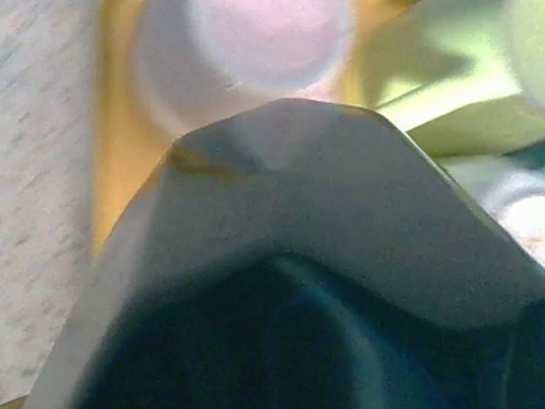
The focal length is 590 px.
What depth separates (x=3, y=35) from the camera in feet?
0.859

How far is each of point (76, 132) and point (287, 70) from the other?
123 mm

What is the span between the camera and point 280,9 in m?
0.184

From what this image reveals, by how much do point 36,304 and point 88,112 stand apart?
0.284 feet

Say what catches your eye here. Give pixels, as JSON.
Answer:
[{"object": "dark teal mug", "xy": [344, 388]}]

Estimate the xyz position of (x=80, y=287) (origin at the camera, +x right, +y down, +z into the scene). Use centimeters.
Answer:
(-8.3, 3.6, 26.4)

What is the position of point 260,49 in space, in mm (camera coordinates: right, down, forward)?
(-3, -47, 182)

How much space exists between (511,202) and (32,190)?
0.197m

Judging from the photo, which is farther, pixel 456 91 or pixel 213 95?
pixel 456 91

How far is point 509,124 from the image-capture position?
22.1 cm

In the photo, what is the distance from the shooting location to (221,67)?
18.0 cm

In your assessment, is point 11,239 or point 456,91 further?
point 11,239

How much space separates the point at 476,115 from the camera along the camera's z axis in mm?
224

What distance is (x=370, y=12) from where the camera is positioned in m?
0.302

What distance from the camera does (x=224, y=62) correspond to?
0.589 ft

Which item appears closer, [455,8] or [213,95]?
[213,95]

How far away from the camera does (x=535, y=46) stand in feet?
0.688

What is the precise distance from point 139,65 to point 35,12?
0.238ft
